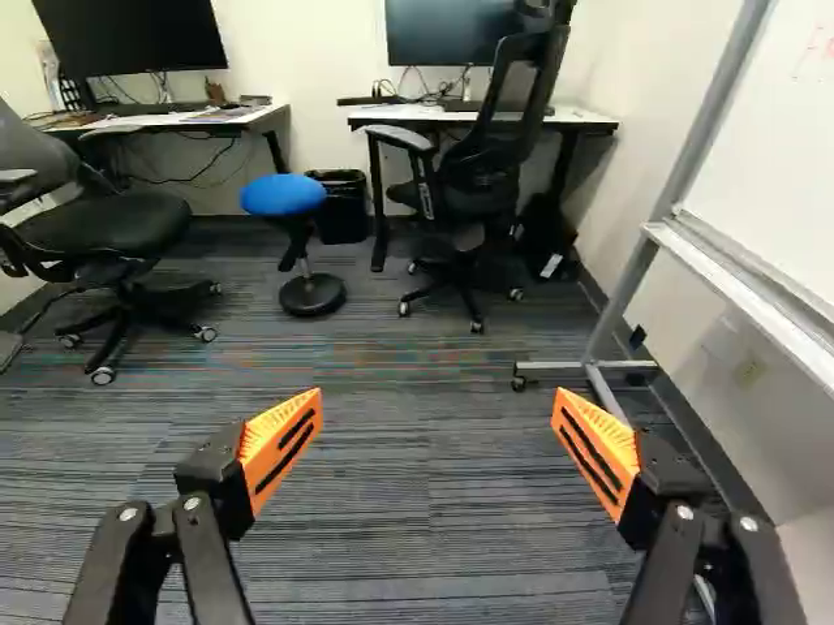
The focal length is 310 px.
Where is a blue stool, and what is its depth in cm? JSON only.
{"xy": [282, 198], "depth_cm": 117.1}
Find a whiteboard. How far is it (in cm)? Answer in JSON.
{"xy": [762, 185], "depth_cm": 55.4}
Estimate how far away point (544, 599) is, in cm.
74.7
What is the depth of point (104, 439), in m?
1.035
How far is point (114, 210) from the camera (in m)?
1.151
